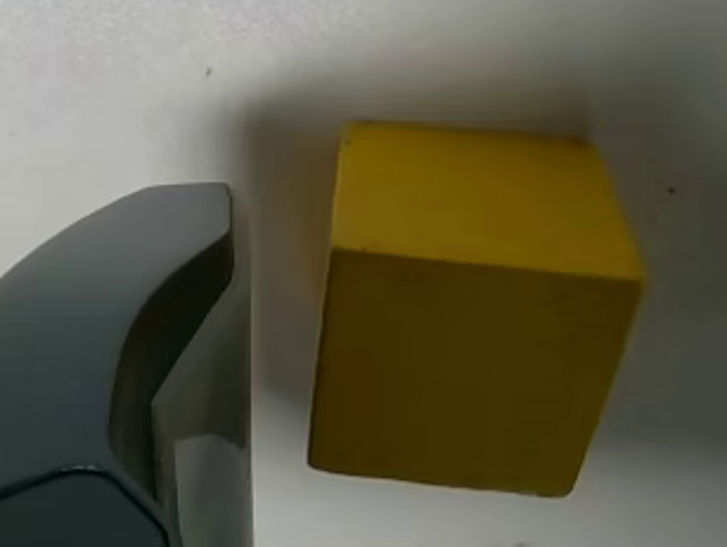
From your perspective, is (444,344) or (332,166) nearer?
(444,344)

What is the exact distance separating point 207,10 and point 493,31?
0.139ft

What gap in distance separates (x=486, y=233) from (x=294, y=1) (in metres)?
0.05

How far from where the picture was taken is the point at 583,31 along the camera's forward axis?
5.59 inches

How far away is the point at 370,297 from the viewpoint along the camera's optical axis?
0.399ft

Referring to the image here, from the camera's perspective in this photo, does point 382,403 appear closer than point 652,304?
Yes

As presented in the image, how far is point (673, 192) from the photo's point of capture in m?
0.16

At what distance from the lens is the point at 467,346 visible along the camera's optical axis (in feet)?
0.41

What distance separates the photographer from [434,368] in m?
0.13

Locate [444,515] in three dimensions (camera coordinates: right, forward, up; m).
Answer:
(0.017, 0.198, -0.051)

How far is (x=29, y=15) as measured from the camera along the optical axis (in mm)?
139

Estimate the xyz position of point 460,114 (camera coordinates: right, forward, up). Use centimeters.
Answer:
(1.4, 14.9, 2.5)

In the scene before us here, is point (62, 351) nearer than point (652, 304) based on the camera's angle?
Yes

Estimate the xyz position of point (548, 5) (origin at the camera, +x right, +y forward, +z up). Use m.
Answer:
(0.026, 0.140, 0.038)

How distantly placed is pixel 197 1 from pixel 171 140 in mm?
24

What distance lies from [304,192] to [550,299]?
0.167 ft

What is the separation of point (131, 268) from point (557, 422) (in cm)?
6.6

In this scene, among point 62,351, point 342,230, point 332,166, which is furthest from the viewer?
point 332,166

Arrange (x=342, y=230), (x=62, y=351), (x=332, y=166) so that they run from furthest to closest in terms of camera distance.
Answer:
(x=332, y=166) > (x=342, y=230) > (x=62, y=351)

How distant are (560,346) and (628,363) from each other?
0.06 metres

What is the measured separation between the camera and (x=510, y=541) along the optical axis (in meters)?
0.20

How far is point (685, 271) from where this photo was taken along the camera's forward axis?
0.542 feet

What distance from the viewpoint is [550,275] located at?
12.0 cm
